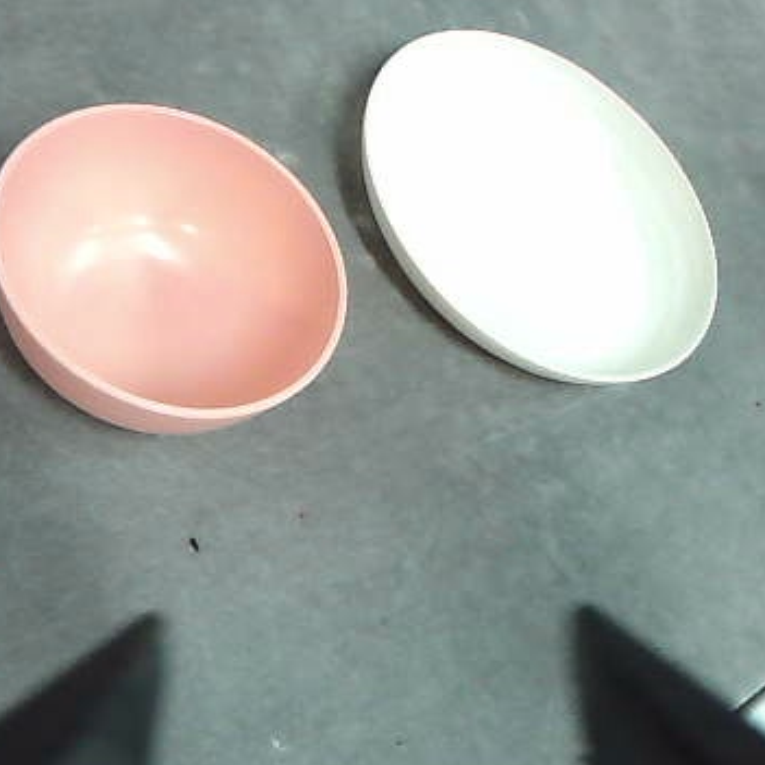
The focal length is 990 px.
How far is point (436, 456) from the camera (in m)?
0.409
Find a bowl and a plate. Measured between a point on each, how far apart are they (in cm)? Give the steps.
Bowl: at (166, 266), depth: about 37.9 cm
Plate: at (539, 199), depth: about 50.6 cm
Difference in the image plane: about 17.2 cm
Depth difference = 50.6 - 37.9 = 12.7 cm
Straight-line distance = sqrt(difference in the image plane^2 + depth difference^2) = sqrt(17.2^2 + 12.7^2) = 21.4 cm
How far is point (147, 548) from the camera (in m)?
0.336
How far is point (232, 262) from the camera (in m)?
0.381
